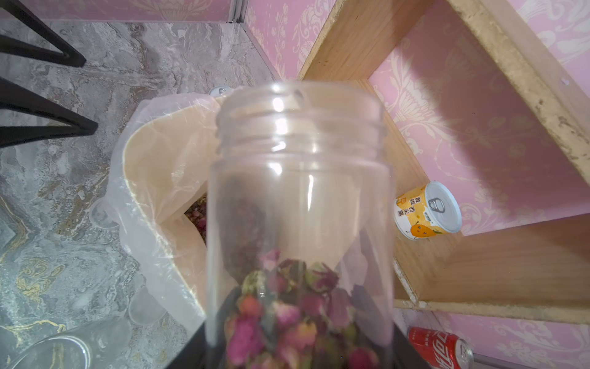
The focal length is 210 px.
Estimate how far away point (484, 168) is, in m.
0.389
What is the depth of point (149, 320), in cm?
32.8
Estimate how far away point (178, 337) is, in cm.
33.5
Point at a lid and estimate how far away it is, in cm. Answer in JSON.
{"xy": [441, 203], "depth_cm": 30.8}
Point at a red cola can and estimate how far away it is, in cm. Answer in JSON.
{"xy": [447, 352], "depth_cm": 42.5}
